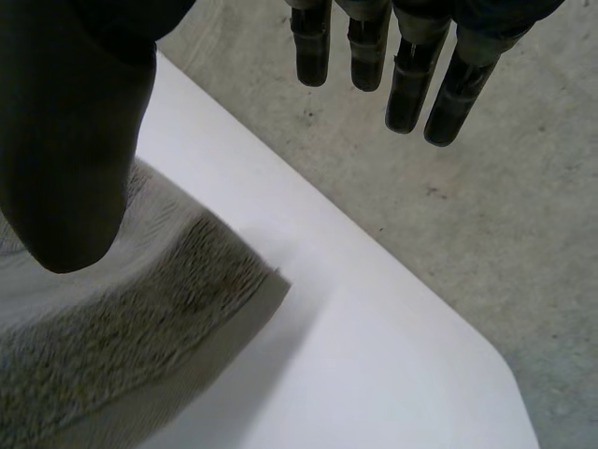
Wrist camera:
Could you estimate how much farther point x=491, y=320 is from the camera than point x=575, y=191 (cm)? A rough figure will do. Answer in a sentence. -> Point x=491, y=320 sits 7 centimeters further back.
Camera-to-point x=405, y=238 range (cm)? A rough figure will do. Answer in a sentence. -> It's roughly 53 centimeters from the lens.
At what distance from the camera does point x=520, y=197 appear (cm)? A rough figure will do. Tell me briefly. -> About 47 centimeters from the camera.
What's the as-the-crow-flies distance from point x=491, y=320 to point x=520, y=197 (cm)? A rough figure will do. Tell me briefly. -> Just about 18 centimeters.
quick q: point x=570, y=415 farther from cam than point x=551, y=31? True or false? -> true
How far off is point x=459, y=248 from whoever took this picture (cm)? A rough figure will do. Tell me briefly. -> Estimated at 51 centimeters.
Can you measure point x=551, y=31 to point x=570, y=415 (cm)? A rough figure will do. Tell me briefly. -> About 51 centimeters.
